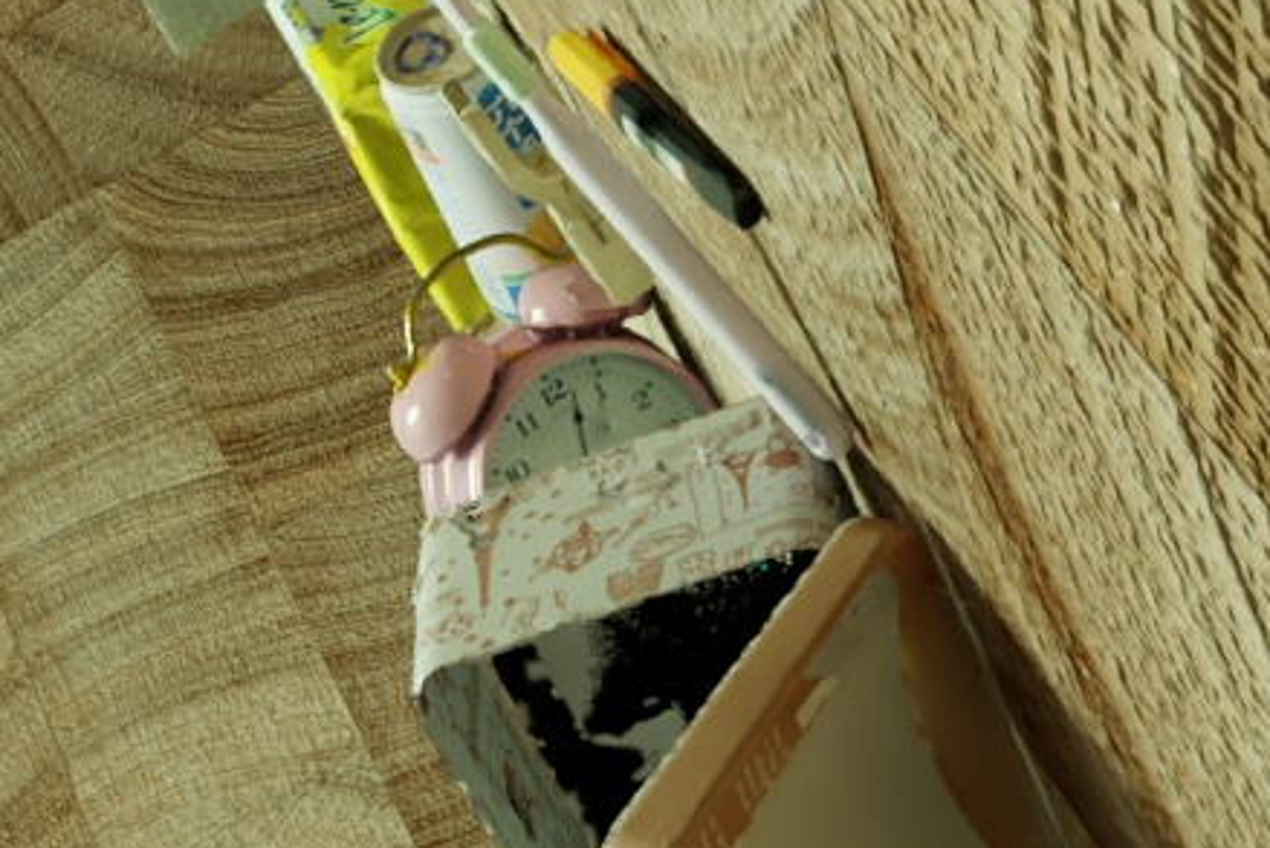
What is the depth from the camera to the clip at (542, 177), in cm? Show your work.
Edges: (459, 87), (649, 303)
Physical span across the view ≈ 10.2 cm
Span in pixels = √((649 − 459)² + (303 − 87)²) = 288 px
Focal length ≈ 2650 px
Depth = focal length × physical span ÷ span in pixels = 2650 × 10.2 ÷ 288 = 93.9 cm
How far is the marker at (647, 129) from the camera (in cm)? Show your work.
Edges: (557, 32), (763, 221)
Physical span across the view ≈ 7.6 cm
Span in pixels = √((763 − 557)² + (221 − 32)²) = 280 px
Depth = focal length × physical span ÷ span in pixels = 2650 × 7.6 ÷ 280 = 71.9 cm
